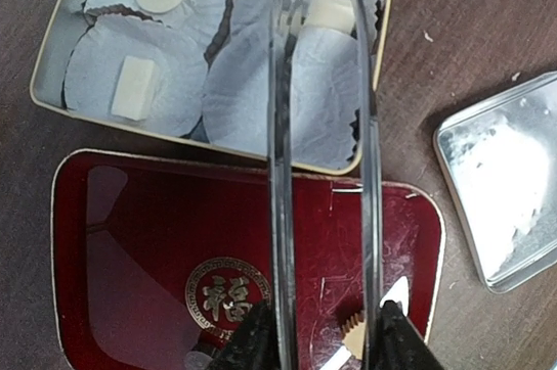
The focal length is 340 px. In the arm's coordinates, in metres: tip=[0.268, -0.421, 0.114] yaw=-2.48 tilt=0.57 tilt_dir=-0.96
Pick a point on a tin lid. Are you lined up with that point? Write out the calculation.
Tin lid: pixel (539, 158)
Where the gripper would land: (319, 253)
Gap right in the image ≈ 0.149 m
Gap up in the image ≈ 0.054 m
Image right, in the arm's axes = (cos(yaw), sin(yaw)) = (cos(-2.48), sin(-2.48)) = (-0.789, -0.614)
Image up, in the arm's axes = (-sin(yaw), cos(yaw)) = (0.614, -0.789)
Move = gap right × image right + gap up × image up = 0.149 × (-0.789, -0.614) + 0.054 × (0.614, -0.789) = (-0.084, -0.134) m
New position = tip + move = (0.268, -0.421) + (-0.084, -0.134) = (0.184, -0.555) m
Length of the move = √((-0.084)² + (-0.134)²) = 0.158 m
Lined up (within 0.02 m)? 0.158 ≥ 0.02, so no
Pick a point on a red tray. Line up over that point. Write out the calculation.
Red tray: pixel (161, 240)
Where the gripper would land: (319, 253)
Gap right in the image ≈ -0.097 m
Gap up in the image ≈ 0.003 m
Image right, in the arm's axes = (cos(yaw), sin(yaw)) = (cos(-2.48), sin(-2.48)) = (-0.789, -0.614)
Image up, in the arm's axes = (-sin(yaw), cos(yaw)) = (0.614, -0.789)
Move = gap right × image right + gap up × image up = -0.097 × (-0.789, -0.614) + 0.003 × (0.614, -0.789) = (0.078, 0.057) m
New position = tip + move = (0.268, -0.421) + (0.078, 0.057) = (0.346, -0.364) m
Length of the move = √(0.078² + 0.057²) = 0.097 m
Lined up to begin with (within 0.02 m)? 0.097 ≥ 0.02, so no
